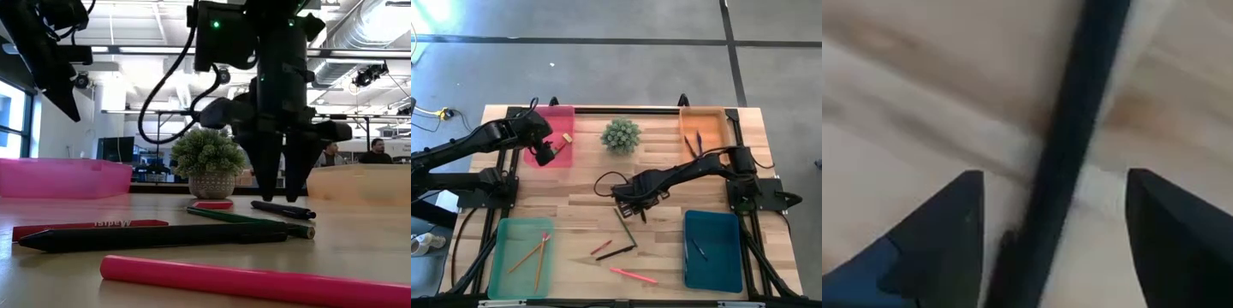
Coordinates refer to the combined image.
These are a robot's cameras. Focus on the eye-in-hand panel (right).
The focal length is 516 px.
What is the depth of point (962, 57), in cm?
11.4
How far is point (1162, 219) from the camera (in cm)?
8.6
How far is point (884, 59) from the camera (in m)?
0.114
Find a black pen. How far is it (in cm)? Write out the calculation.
Location: (1090, 54)
Edges: (1059, 88), (1103, 102)
Size in the image = sqrt((1103 - 1059)**2 + (102 - 88)**2) = 46 px
Real size ~ 1.0 cm
Depth = focal length * real size / size in the image = 516 * 1.0 / 46 = 11.2 cm
